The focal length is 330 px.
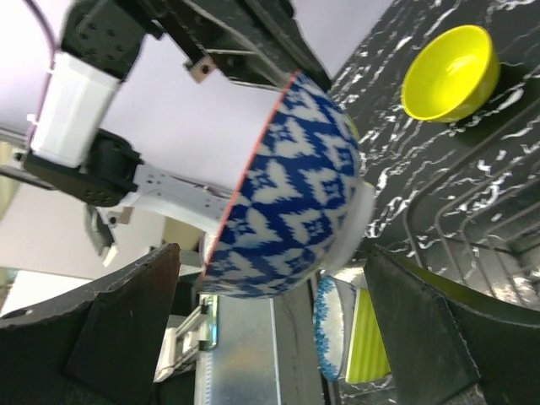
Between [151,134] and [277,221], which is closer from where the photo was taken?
[277,221]

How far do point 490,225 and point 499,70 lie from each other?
185mm

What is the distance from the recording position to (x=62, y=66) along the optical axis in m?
0.297

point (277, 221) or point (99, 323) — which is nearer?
point (99, 323)

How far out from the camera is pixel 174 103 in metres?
0.766

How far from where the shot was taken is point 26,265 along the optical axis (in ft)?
7.216

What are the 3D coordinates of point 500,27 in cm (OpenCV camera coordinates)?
(27.3, -21.5, 39.3)

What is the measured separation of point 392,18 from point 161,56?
1.481ft

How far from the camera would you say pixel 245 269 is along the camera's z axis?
12.6 cm

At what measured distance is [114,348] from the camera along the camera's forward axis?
0.285ft

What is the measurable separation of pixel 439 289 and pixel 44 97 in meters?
0.398

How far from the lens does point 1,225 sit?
2197mm

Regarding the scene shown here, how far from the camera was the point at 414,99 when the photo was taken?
17.04 inches

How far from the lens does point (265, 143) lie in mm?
113

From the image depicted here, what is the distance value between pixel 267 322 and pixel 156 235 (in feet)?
7.433

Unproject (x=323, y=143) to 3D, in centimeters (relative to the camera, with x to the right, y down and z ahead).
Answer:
(1.9, -2.3, 12.3)

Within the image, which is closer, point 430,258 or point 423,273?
point 423,273
